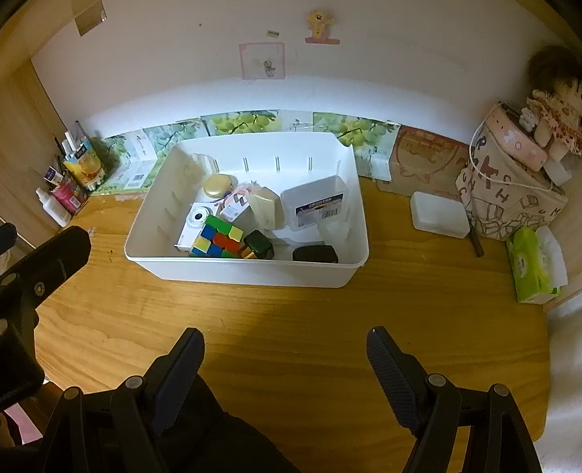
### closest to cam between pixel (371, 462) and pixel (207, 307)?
Pixel (371, 462).

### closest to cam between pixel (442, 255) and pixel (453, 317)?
Pixel (453, 317).

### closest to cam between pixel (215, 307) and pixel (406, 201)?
Pixel (215, 307).

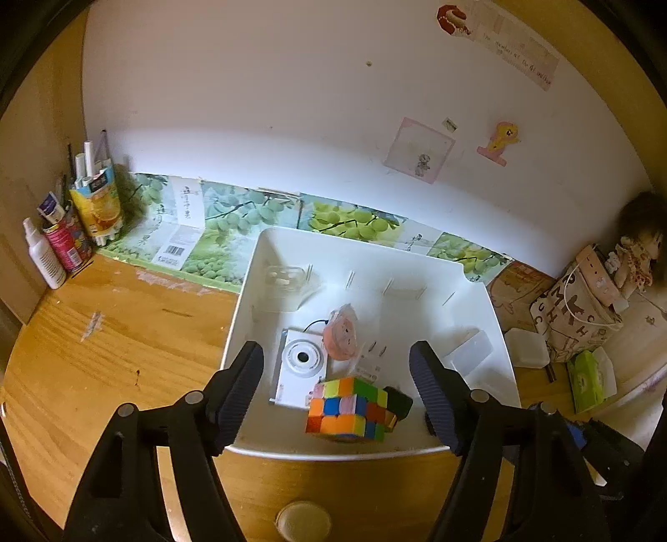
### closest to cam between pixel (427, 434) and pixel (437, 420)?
Pixel (437, 420).

